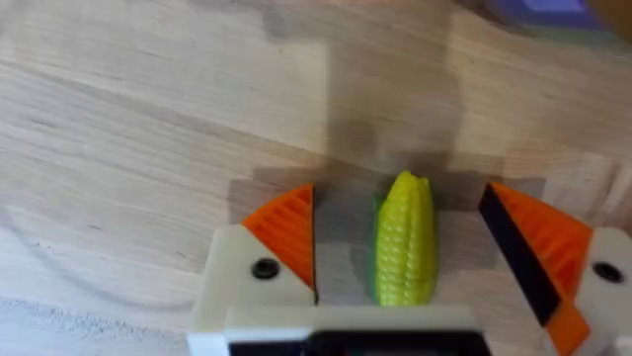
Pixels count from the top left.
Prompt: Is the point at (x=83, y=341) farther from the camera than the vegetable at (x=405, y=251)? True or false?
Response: True

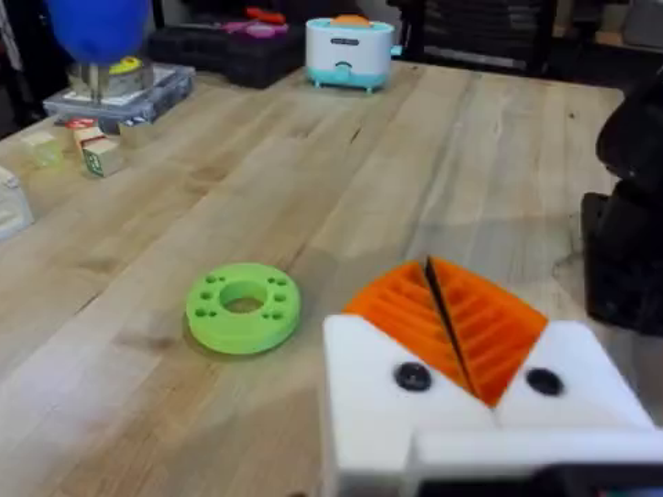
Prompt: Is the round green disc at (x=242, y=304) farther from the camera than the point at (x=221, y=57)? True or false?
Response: False

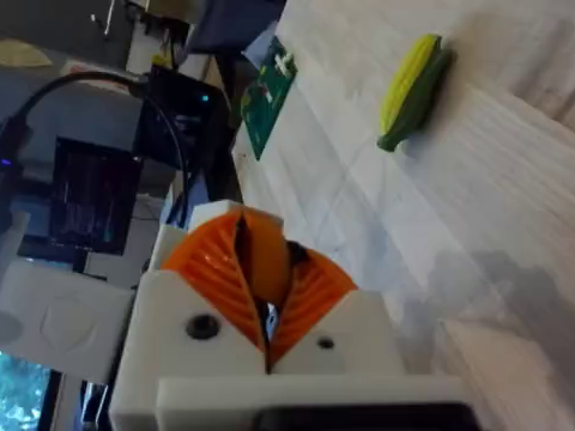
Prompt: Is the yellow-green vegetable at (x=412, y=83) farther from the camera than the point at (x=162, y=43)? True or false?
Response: False

